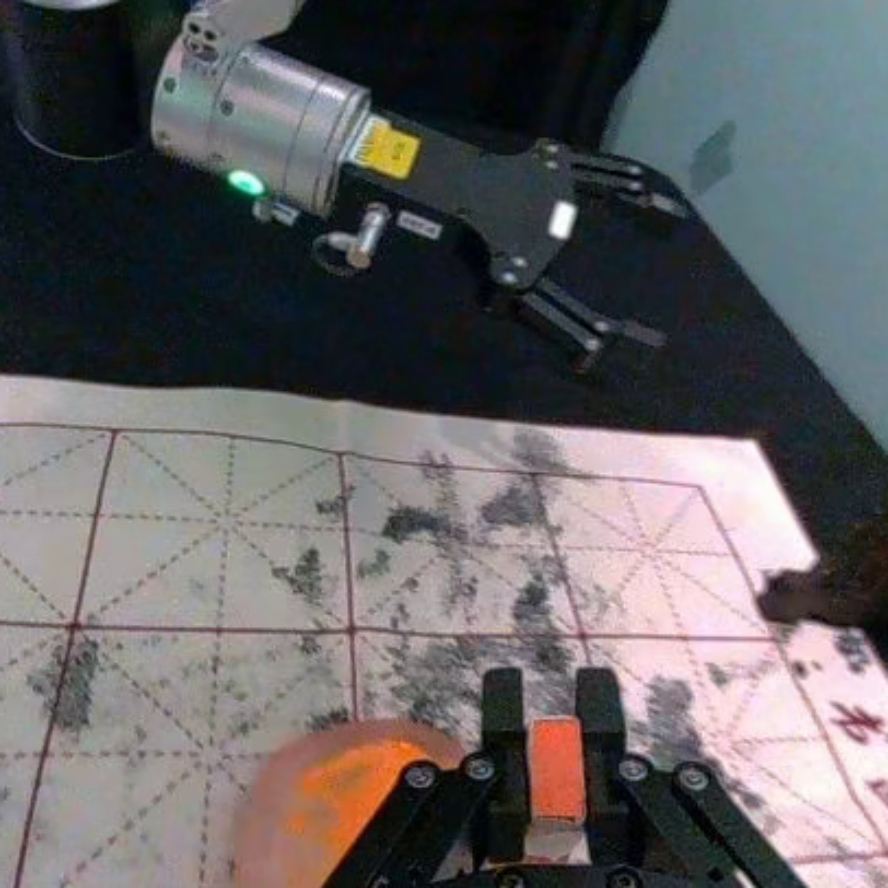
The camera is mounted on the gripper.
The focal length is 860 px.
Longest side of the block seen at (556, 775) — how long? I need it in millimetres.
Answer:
Estimated 16 millimeters.
